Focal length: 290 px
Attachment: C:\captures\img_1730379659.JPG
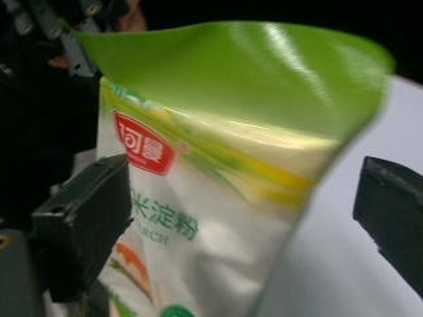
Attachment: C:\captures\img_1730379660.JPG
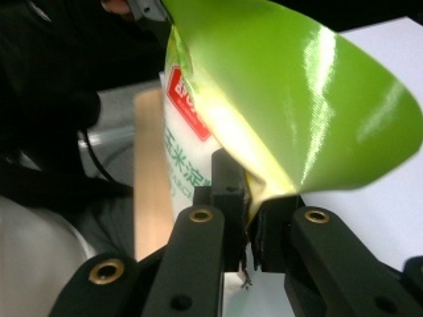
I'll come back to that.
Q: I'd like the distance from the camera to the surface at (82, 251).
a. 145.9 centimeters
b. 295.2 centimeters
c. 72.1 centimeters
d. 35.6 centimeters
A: d. 35.6 centimeters
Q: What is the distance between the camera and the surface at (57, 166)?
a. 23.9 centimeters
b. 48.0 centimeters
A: b. 48.0 centimeters
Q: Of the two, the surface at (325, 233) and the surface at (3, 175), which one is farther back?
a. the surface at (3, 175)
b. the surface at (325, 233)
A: a. the surface at (3, 175)
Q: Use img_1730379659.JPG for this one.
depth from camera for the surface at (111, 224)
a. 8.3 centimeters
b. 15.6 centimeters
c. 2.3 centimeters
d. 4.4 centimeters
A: a. 8.3 centimeters
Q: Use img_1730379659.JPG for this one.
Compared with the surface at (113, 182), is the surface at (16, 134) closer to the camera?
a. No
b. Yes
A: a. No
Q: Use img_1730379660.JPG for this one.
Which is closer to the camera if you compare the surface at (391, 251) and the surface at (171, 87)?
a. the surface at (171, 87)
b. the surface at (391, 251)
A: a. the surface at (171, 87)
